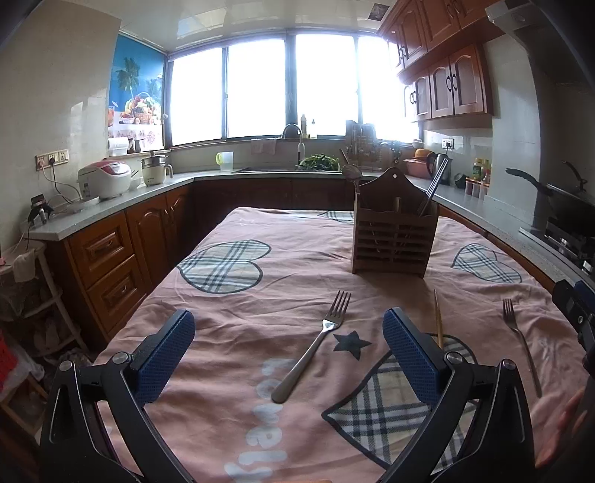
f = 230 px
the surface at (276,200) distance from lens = 148.2 centimetres
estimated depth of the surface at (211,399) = 16.7 centimetres
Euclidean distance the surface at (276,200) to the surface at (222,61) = 165.6 centimetres
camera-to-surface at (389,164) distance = 163.6 centimetres
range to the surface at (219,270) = 37.9 centimetres
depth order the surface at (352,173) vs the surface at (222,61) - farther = The surface at (222,61)
